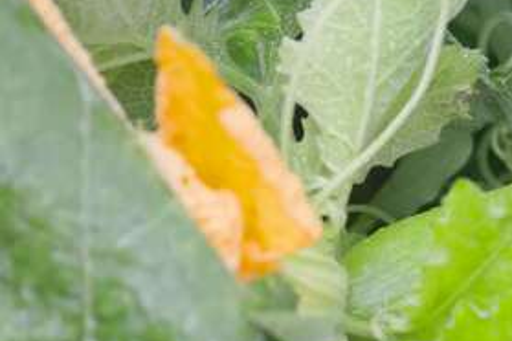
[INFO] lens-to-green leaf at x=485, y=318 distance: 0.81m
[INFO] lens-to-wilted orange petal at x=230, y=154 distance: 0.77m
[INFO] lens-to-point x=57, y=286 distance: 0.76m
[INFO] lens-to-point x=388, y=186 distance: 1.05m
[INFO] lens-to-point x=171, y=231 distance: 0.74m
